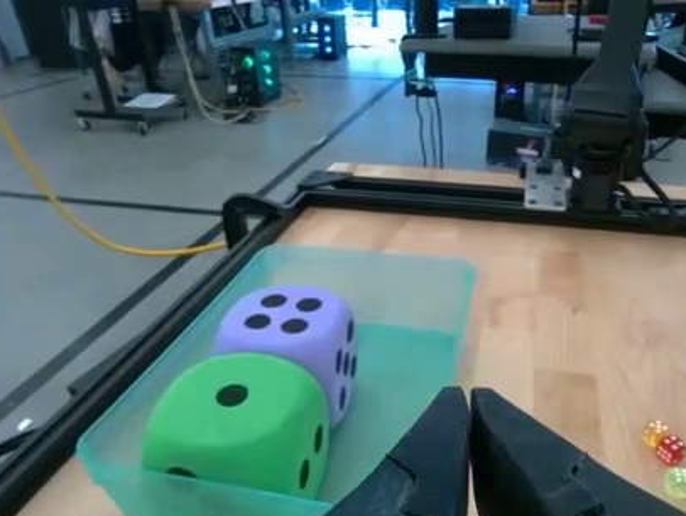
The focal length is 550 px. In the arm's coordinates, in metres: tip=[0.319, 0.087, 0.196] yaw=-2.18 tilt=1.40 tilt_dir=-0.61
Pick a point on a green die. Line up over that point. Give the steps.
Green die: at (237, 430)
Spot straight below the gripper: below the picture
Offset right in the picture ≈ -0.099 m
Offset up in the picture ≈ 0.117 m
Picture right, in the arm's axes = (cos(yaw), sin(yaw)) = (cos(-2.18), sin(-2.18)) = (-0.572, -0.820)
Picture up, in the arm's axes = (-sin(yaw), cos(yaw)) = (0.820, -0.572)
Move = offset right × picture right + offset up × picture up = -0.099 × (-0.572, -0.820) + 0.117 × (0.820, -0.572) = (0.153, 0.014) m
Target = tip + move = (0.319, 0.087) + (0.153, 0.014) = (0.472, 0.101) m
Distance to move = √(0.153² + 0.014²) = 0.154 m
Already lined up (within 0.02 m)? 0.154 ≥ 0.02, so no
